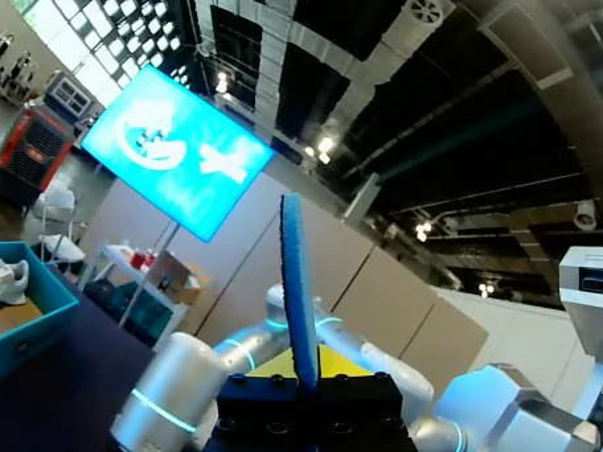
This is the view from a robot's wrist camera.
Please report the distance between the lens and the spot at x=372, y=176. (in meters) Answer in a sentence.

The estimated depth of the spot at x=372, y=176 from the camera is 7.204 m.

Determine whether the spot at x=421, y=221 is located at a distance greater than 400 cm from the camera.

yep

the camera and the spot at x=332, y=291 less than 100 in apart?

yep

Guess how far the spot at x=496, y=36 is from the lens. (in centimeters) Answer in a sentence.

The spot at x=496, y=36 sits 263.2 cm from the camera.

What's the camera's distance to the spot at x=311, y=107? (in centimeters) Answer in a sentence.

Along the camera's viewing axis, the spot at x=311, y=107 is 660.6 cm out.

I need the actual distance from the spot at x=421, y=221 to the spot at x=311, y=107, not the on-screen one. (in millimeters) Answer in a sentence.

In the real scene, the spot at x=421, y=221 and the spot at x=311, y=107 are separated by 4246 mm, point to point.

